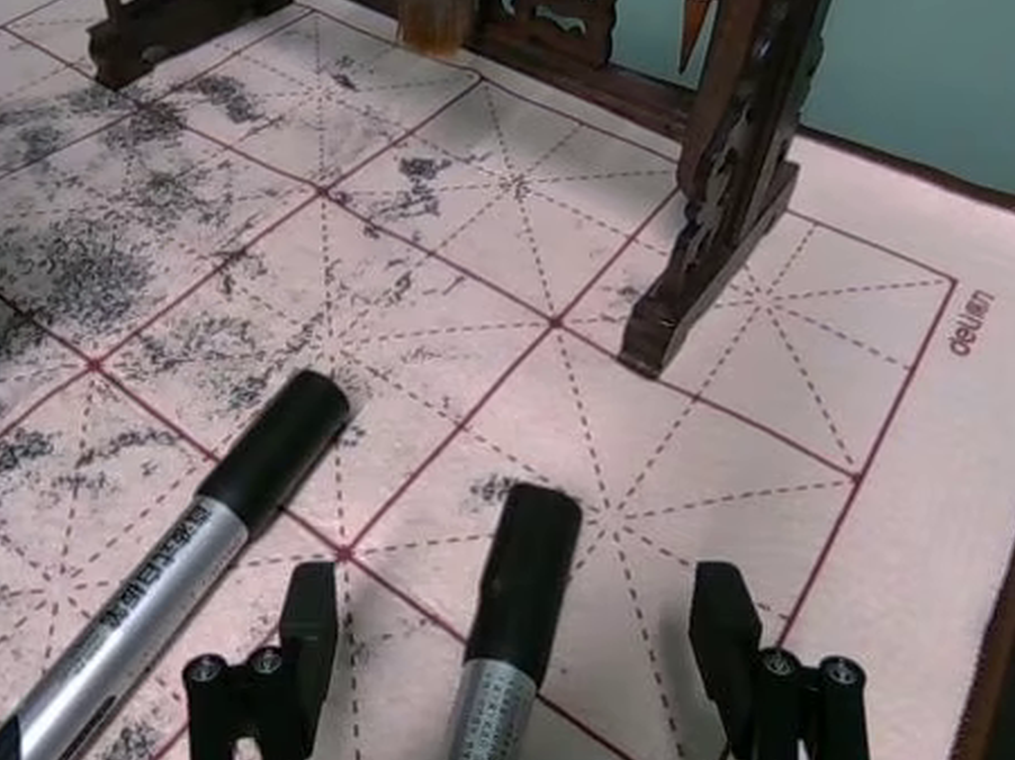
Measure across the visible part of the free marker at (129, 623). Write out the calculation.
Real span ≈ 1.6 cm
Opposite edges: (107, 605), (162, 651)
Span in the image = sqrt((162 - 107)^2 + (651 - 605)^2) = 72 px
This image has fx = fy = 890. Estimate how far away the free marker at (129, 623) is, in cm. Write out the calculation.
Distance = focal length * real span / span in the image = 890 * 1.6 / 72 = 19.8 cm
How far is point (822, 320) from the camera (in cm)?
28.4
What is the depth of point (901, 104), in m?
0.344
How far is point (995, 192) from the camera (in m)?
0.324
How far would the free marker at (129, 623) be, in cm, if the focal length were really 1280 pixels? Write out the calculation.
Distance = focal length * real span / span in the image = 1280 * 1.6 / 72 = 28.4 cm
